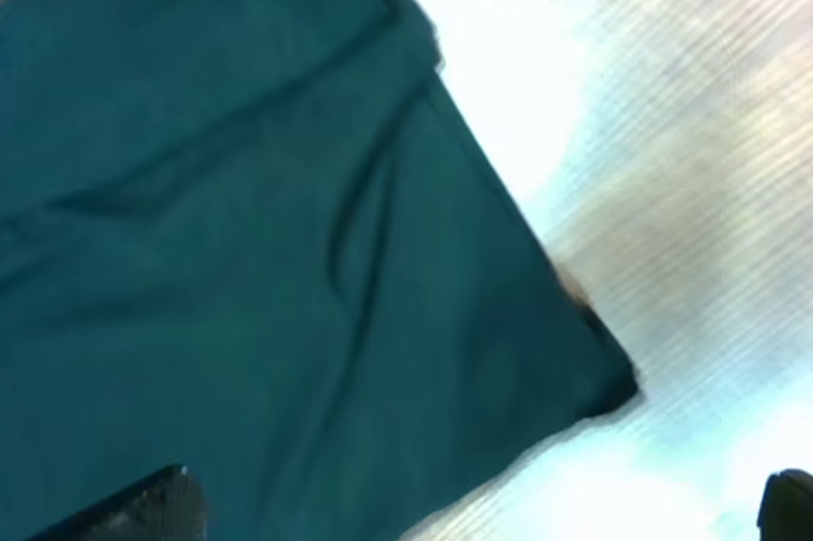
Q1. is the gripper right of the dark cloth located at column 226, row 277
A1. Yes

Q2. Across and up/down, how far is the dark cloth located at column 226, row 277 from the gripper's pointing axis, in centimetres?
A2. It's 14.1 cm left and 6.2 cm down.

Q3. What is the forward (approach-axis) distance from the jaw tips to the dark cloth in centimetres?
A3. 22.4 cm or so.

